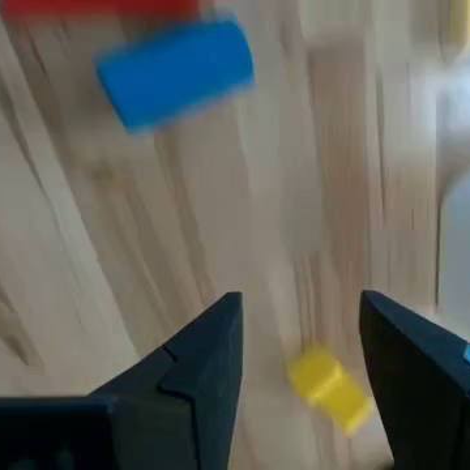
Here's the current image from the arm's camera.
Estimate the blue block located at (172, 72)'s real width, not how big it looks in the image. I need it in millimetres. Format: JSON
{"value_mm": 32}
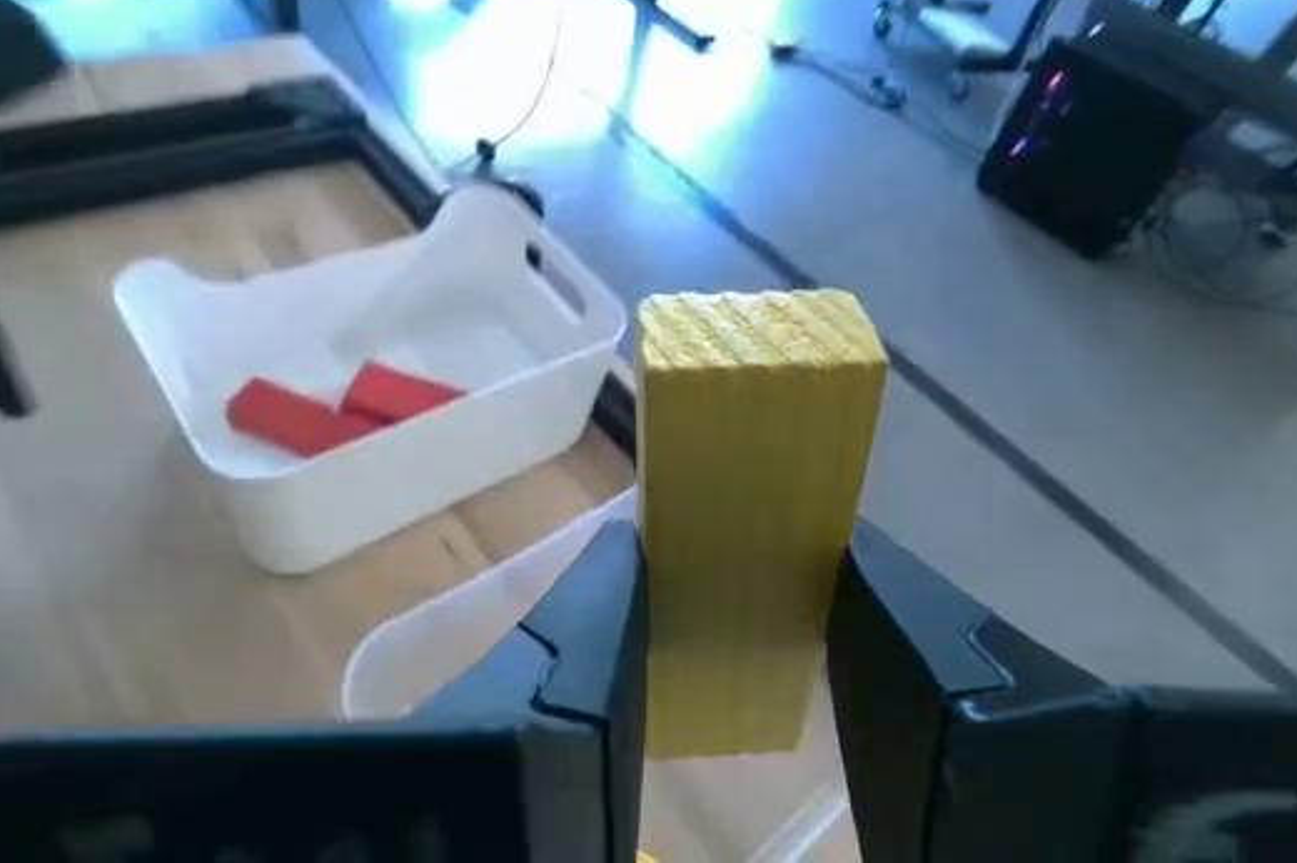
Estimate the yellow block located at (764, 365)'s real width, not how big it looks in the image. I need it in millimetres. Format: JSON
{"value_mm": 23}
